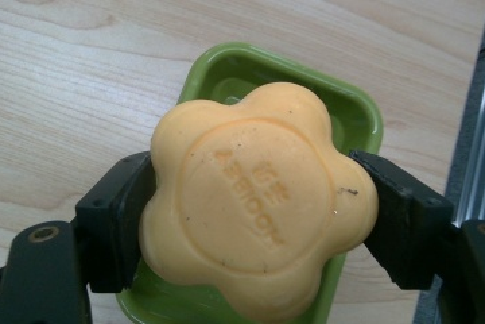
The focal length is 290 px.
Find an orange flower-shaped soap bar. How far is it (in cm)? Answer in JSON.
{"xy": [263, 205], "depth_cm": 6.6}
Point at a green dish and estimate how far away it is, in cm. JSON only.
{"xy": [237, 66], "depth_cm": 13.7}
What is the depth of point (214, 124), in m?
0.067
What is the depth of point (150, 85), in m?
0.160
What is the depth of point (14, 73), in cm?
15.4
